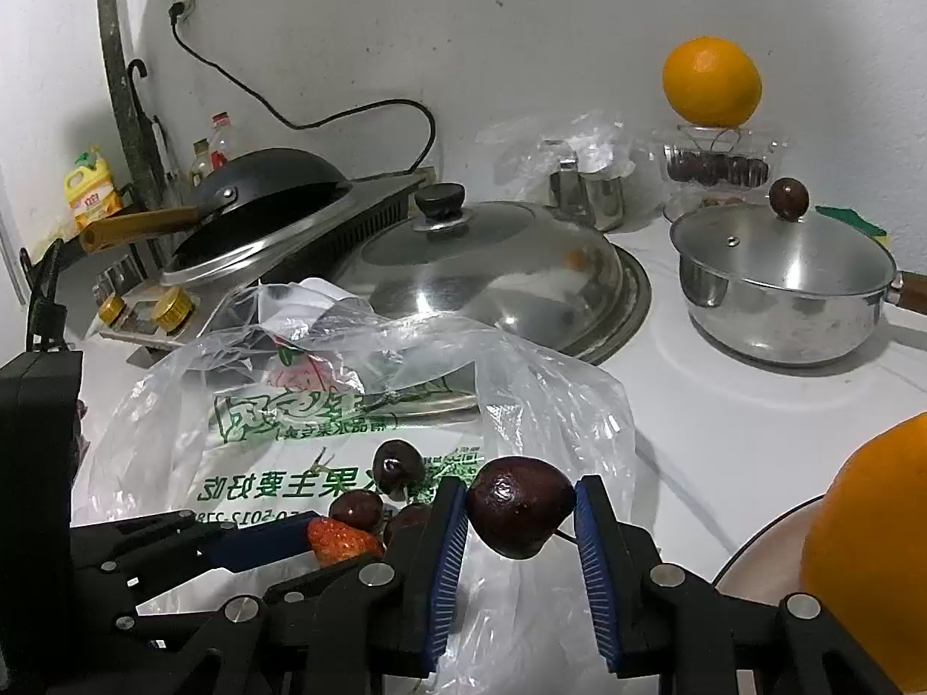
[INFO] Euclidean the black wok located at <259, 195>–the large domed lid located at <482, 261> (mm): 366
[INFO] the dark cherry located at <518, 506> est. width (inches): 1
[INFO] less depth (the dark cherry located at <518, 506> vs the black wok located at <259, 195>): dark cherry
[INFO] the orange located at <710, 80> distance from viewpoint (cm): 31
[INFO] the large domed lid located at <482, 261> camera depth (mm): 324
